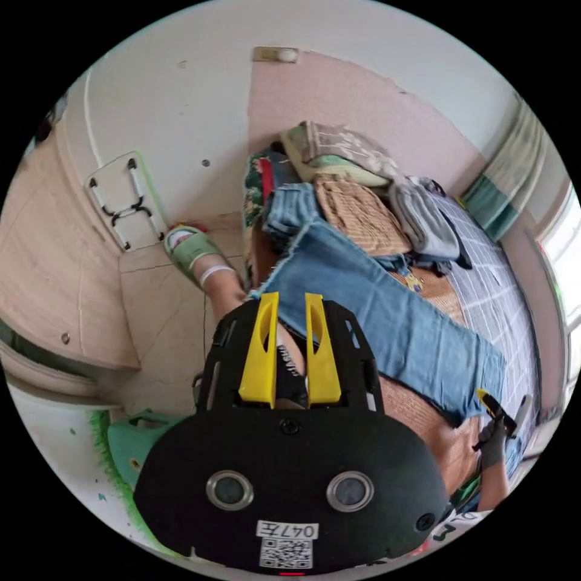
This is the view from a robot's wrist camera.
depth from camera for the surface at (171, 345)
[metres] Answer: Maybe 0.962 metres.
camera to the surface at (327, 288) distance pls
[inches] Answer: I'd say 18.5 inches.
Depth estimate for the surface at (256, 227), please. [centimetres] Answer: 55.2 centimetres, roughly.
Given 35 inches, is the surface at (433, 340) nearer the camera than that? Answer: yes
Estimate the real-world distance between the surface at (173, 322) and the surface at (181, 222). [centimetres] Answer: My estimate is 84.6 centimetres.
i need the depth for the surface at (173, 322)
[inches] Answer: Estimated at 40.6 inches.
